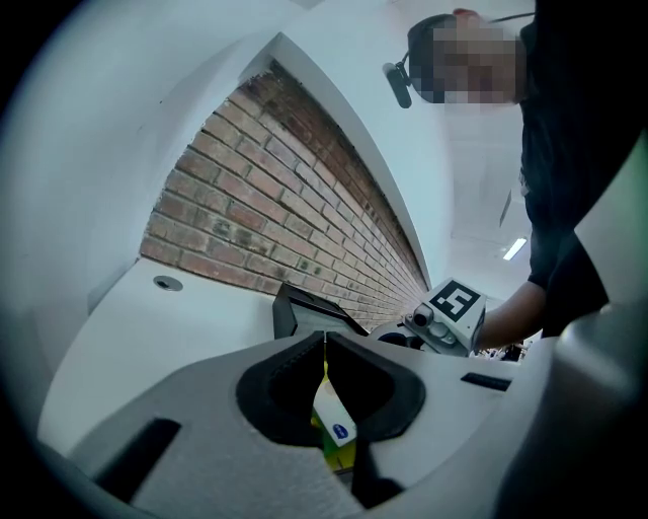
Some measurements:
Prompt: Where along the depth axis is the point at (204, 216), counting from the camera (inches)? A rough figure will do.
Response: 13 in.

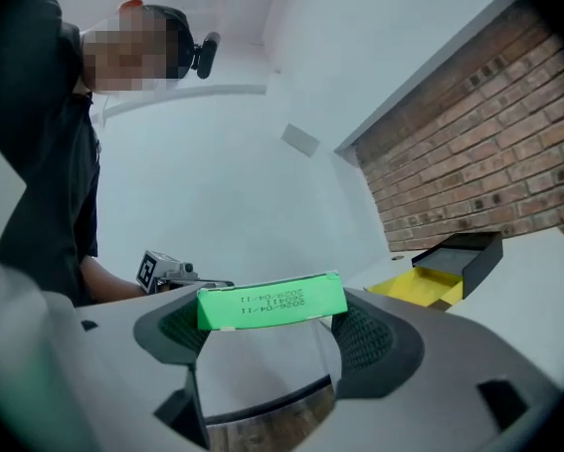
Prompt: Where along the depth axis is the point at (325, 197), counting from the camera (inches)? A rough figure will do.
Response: 34 in.

